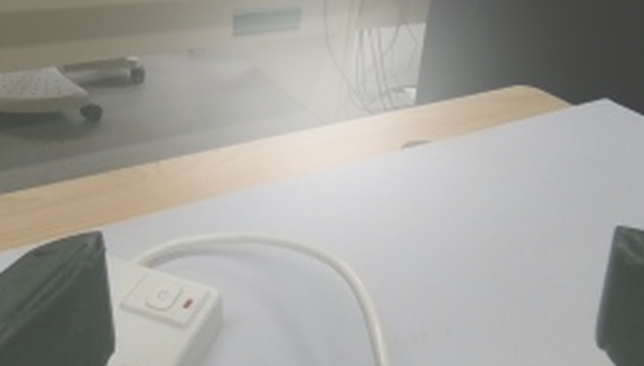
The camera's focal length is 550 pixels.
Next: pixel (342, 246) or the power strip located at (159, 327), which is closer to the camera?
the power strip located at (159, 327)
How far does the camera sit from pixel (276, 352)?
0.283 metres
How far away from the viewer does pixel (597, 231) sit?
0.410 metres
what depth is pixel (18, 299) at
0.067 metres
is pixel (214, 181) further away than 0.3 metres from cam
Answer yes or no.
yes
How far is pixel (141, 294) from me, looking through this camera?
0.271 metres
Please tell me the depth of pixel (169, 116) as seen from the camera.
1.824 metres
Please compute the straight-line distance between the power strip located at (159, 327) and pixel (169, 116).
1.652 metres
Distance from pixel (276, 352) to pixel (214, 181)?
0.200 metres
